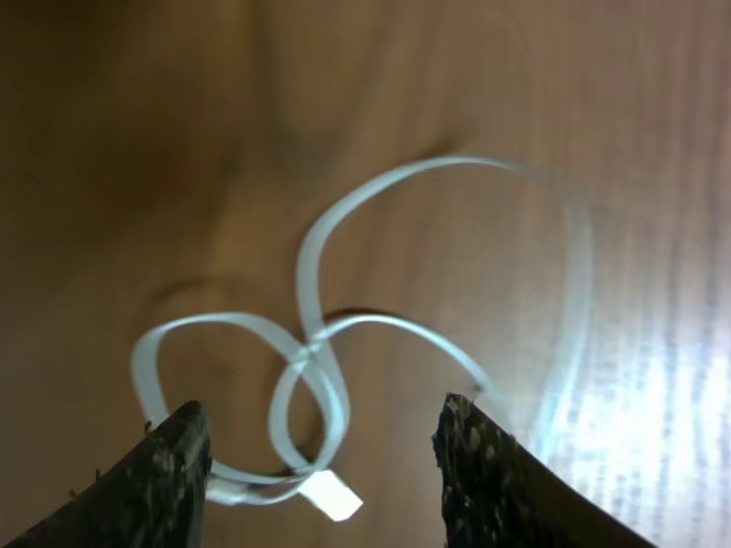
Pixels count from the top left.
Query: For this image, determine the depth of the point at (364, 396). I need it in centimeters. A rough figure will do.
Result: 24 centimeters
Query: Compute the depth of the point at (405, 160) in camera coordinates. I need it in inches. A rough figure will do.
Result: 9 inches
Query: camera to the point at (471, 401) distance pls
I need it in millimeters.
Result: 232 millimeters
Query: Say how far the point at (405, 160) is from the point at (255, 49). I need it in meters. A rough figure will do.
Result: 0.09 meters
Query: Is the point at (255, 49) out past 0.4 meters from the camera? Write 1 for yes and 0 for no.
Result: 0
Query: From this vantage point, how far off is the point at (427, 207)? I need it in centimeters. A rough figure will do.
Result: 22 centimeters
